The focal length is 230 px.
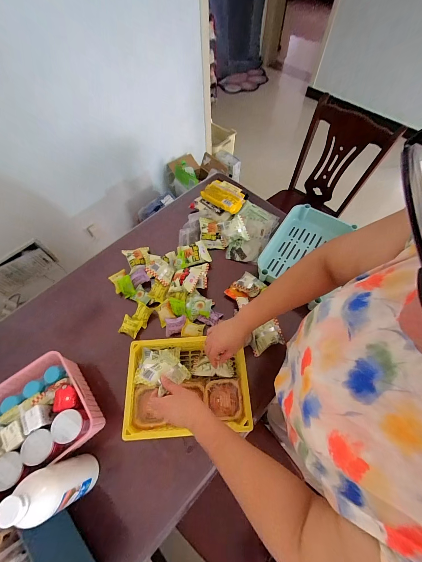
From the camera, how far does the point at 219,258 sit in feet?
2.780

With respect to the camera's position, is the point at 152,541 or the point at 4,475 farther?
the point at 152,541

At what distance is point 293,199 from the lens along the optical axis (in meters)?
1.353

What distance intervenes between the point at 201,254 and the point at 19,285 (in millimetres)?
1092

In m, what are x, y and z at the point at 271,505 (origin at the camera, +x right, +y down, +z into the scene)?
(0.082, 0.303, 0.316)

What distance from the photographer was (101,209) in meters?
1.355

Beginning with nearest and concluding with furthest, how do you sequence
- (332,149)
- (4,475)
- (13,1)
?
(4,475) → (13,1) → (332,149)

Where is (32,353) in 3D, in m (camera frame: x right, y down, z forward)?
(-0.528, 0.215, 0.694)

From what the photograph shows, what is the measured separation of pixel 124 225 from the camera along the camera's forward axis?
1465 mm

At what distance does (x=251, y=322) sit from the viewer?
51.5 cm

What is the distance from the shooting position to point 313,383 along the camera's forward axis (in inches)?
12.21

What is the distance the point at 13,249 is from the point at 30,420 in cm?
101.0

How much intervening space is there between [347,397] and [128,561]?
25.62 inches

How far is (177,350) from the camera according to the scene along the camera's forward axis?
2.115 feet

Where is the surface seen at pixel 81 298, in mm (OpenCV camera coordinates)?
(-451, 62, 817)

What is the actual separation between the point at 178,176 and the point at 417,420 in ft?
4.908

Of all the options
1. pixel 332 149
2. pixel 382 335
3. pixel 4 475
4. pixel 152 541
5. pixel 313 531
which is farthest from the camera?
pixel 332 149

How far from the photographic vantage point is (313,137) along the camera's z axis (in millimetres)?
1128

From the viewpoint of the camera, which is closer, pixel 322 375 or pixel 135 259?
pixel 322 375

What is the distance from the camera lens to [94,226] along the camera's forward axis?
1381 mm

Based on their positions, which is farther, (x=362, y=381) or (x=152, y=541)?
(x=152, y=541)

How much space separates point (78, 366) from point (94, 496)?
313 millimetres

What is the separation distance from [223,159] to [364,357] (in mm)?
1729
